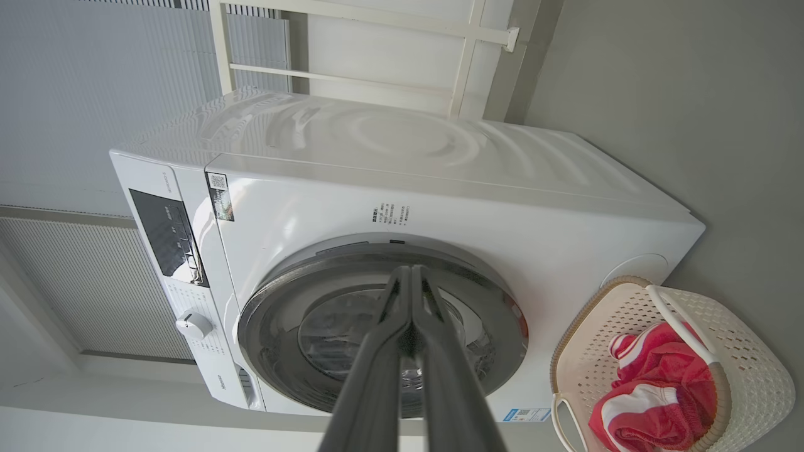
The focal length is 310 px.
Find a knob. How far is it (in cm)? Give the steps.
Pixel: (193, 325)
Edge pixels: (182, 314), (204, 336)
Span in the image = sqrt((204 - 182)^2 + (336 - 314)^2) = 31 px
Real span: about 5.4 cm
Depth = focal length * real span / span in the image = 310 * 5.4 / 31 = 54.0 cm
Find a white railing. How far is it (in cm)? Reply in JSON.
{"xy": [475, 33], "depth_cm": 108.7}
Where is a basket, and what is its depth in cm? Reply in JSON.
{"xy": [629, 305], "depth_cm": 47.8}
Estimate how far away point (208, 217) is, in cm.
41.8
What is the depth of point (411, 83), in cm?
122.7
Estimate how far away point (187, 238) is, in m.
0.441
